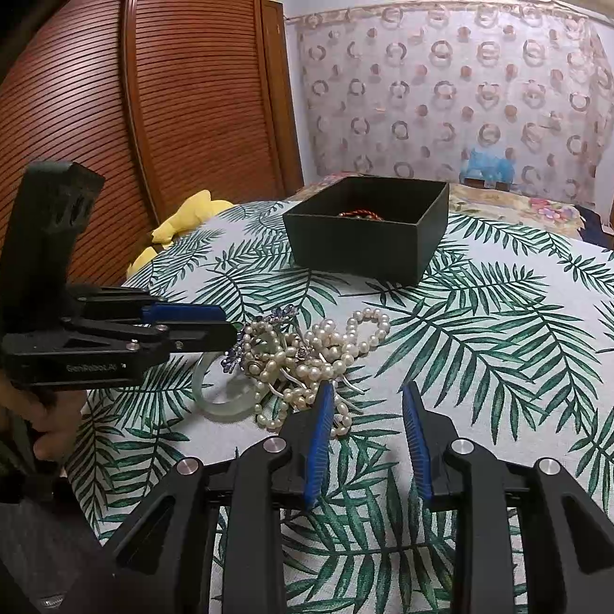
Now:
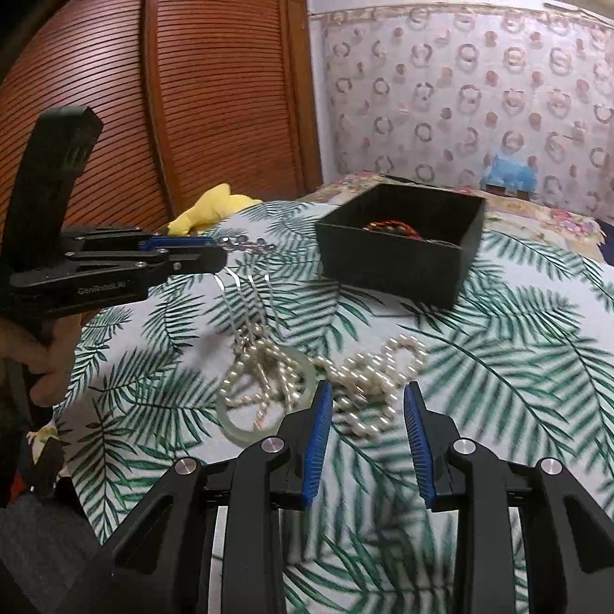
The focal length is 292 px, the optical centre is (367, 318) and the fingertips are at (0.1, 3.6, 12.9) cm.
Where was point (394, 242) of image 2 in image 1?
[358, 226]
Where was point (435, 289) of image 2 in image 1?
[399, 268]
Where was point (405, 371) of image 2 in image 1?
[368, 341]
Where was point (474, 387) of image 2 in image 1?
[436, 353]
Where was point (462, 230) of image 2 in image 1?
[423, 211]
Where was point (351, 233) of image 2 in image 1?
[316, 220]
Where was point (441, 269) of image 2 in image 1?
[403, 248]
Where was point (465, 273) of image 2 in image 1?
[431, 254]
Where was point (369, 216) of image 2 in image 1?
[338, 207]
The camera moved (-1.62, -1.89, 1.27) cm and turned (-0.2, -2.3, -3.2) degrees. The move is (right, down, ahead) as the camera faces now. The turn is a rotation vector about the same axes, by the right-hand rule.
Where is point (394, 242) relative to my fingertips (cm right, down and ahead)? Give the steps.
Match in image 1: (358, 226)
Lens distortion: too large to triangulate
Depth by eye ≈ 20.9 cm
Right of the camera ≈ 2.0 cm
Down from the camera ≈ -5.6 cm
From the fingertips = (right, down, depth) − fingertips = (2.0, -5.6, 20.9) − (0.1, 3.6, 12.9) = (1.9, -9.2, 8.0) cm
Between the fingers? no
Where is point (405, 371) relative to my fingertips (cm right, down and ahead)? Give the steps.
Match in image 1: (368, 341)
Lens distortion: small
With the camera's turn undone = (368, 341) rotated by (0.2, 2.3, 3.2) degrees = (378, 340)
Shift in y = 340 − 371 = -31 px
Pixels from centre = 340 − 318 = 22 px
Depth = (focal length × move down − pixels from centre × move ahead) / shift = (292 × (-1.89) − 22 × 1.27) / (-31) = (-551.88 − 27.94) / (-31) = -579.82 / (-31) = 18.7 cm
Right of the camera = (x − centre x) × depth / focal length = (405 − 367) × 18.7 / 292 = 2.4 cm
Down from the camera = (y − centre y) × depth / focal length = (371 − 318) × 18.7 / 292 = 3.4 cm
From the fingertips = (right, down, depth) − fingertips = (2.4, 3.4, 18.7) − (0.1, 3.6, 12.9) = (2.3, -0.2, 5.8) cm
Between the fingers? no
